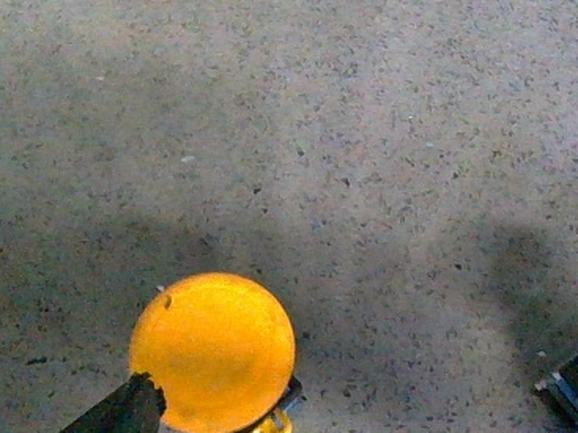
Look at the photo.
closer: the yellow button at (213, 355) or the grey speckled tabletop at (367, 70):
the yellow button
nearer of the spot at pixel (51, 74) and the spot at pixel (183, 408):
the spot at pixel (183, 408)
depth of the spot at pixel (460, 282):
223 mm
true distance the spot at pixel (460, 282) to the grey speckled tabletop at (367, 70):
105 mm
